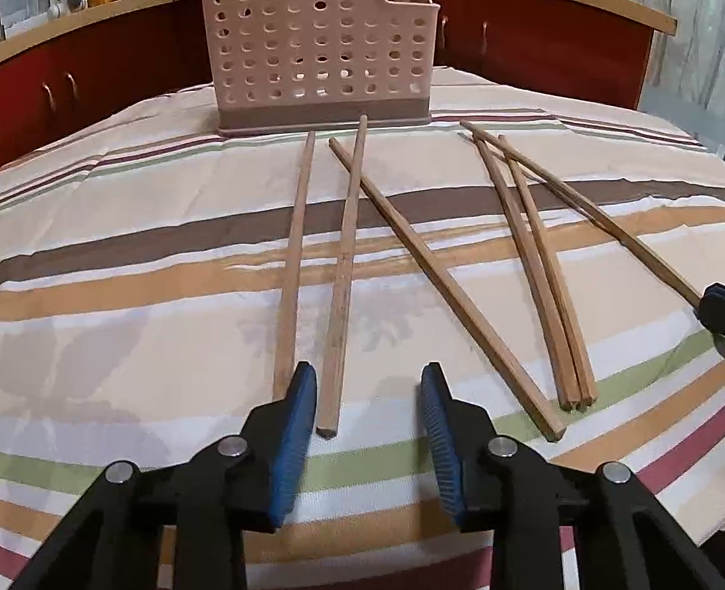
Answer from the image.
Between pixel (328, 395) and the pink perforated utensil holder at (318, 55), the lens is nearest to pixel (328, 395).
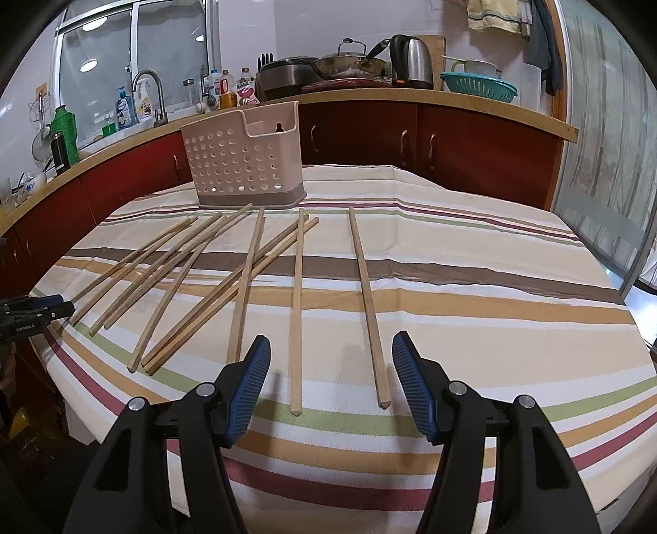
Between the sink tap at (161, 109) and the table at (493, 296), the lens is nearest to the table.
